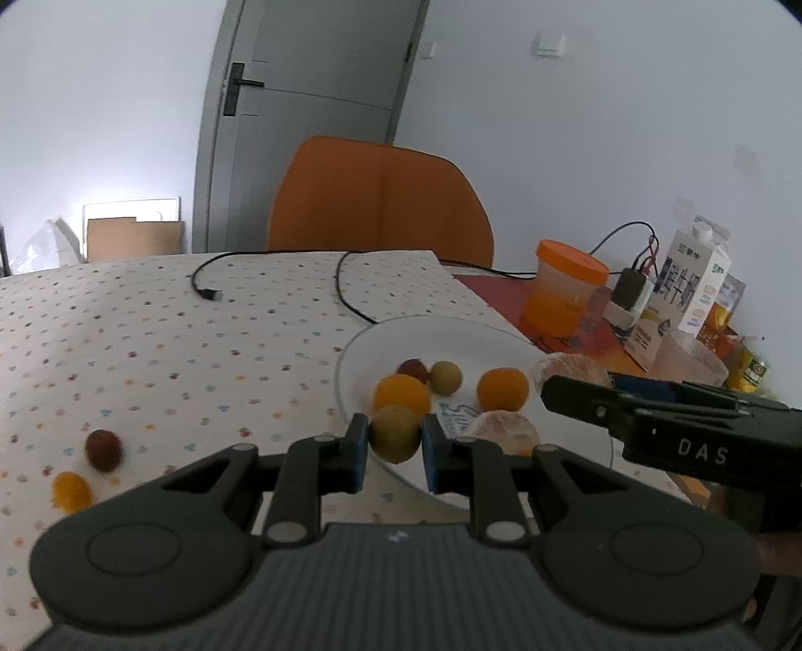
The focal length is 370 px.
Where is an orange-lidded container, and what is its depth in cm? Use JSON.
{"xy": [569, 274], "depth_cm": 41.3}
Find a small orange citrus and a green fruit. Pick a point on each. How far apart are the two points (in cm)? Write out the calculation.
Small orange citrus: at (399, 389), depth ≈ 24.2 cm
Green fruit: at (394, 425), depth ≈ 14.2 cm
Difference across the image ≈ 0.3 cm
Depth difference = 24.2 − 14.2 = 10.0 cm
Straight-line distance = √(difference across the image² + depth difference²) = √(0.3² + 10.0²) = 10.0 cm
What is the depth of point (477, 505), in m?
0.069
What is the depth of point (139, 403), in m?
0.211
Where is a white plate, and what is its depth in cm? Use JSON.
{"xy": [477, 349], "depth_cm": 33.3}
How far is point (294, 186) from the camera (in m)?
0.591
